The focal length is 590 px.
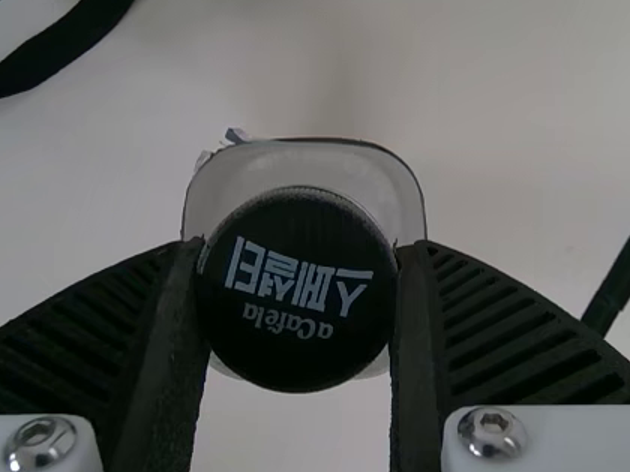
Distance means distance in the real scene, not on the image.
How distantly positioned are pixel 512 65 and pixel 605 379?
0.297m

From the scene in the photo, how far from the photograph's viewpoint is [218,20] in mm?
338

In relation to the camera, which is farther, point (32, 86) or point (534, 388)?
point (32, 86)

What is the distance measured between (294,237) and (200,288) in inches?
0.78

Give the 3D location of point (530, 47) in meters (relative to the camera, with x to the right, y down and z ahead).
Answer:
(0.127, -0.112, 0.338)

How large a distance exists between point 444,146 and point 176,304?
264mm

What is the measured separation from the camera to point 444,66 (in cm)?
33.7

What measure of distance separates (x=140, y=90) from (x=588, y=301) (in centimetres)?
28.5

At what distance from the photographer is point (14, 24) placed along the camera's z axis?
1.103 ft

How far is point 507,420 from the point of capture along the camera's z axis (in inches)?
2.54

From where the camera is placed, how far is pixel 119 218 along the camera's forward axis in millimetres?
335

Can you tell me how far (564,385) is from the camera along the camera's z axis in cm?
7.6

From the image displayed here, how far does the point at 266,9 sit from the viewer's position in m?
0.338

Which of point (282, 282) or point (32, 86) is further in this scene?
point (32, 86)

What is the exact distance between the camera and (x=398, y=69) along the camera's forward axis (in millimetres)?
337

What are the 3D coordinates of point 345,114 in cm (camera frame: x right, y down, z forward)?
(1.8, -7.0, 33.6)
